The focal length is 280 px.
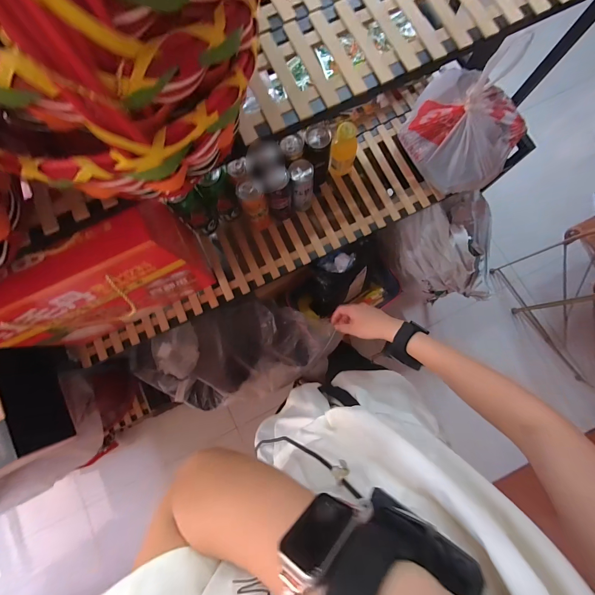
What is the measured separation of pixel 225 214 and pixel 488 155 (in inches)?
23.03

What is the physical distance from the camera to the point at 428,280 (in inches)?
32.16

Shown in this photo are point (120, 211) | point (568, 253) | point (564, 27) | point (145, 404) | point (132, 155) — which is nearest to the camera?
point (132, 155)

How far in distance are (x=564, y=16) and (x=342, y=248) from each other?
1.833 ft

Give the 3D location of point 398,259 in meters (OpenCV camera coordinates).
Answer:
(0.303, -0.114, 0.841)

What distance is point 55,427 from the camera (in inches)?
22.32

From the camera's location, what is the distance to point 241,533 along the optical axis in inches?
7.55

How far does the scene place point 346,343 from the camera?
132.2 cm

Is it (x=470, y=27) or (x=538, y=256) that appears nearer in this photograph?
(x=470, y=27)

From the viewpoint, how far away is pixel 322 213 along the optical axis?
688mm

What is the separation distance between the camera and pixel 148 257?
16.81 inches

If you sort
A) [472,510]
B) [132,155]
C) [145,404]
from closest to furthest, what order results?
[472,510] < [132,155] < [145,404]

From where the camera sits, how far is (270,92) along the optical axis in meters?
0.384

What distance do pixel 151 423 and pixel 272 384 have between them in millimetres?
839

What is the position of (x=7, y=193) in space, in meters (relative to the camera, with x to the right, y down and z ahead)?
(-0.347, -0.124, 0.335)

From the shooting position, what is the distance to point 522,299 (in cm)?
134.3

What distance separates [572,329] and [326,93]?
139.8 centimetres

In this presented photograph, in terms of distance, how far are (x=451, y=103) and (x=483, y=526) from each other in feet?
2.382

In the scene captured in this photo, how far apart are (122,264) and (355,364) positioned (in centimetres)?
111.2

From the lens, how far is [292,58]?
1.295ft

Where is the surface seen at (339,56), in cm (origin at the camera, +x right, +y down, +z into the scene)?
(5.8, -33.5, 39.0)

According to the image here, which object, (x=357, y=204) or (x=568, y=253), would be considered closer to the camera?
(x=357, y=204)

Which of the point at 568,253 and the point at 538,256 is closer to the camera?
the point at 568,253
